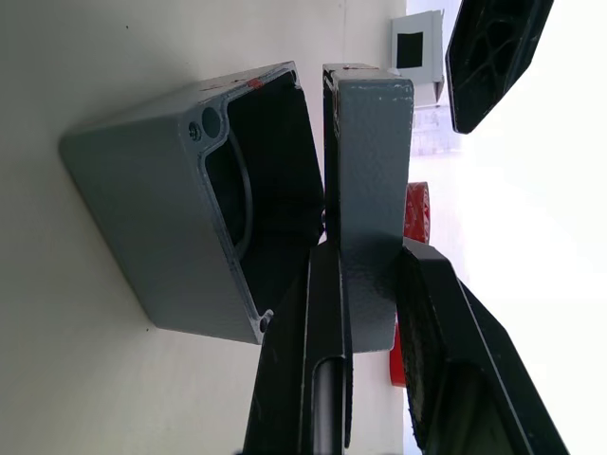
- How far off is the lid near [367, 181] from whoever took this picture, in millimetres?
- That's 82 mm.
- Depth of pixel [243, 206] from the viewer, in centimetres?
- That's 17.6 cm.
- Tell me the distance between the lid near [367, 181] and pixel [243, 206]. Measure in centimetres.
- Just about 10.3 cm.
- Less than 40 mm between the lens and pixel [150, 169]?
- nope
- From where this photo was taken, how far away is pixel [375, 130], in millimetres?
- Estimated at 78 mm.
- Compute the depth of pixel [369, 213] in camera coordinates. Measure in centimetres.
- Approximately 8.4 cm.
